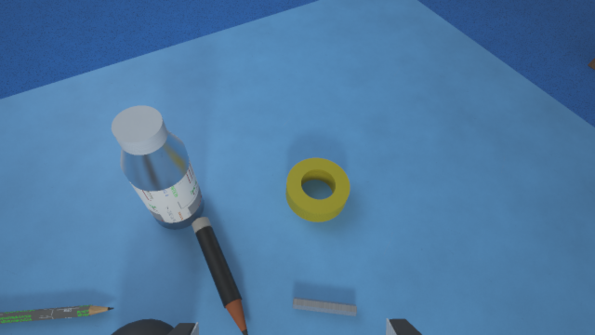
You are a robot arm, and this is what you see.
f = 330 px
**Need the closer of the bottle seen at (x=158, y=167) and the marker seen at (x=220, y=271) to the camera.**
The bottle

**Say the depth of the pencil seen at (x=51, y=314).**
~24.1 cm

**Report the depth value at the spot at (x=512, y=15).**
~168.1 cm

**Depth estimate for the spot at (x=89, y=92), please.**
~36.9 cm

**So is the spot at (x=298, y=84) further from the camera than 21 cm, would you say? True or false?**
True

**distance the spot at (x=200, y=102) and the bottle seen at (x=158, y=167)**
~17.1 cm

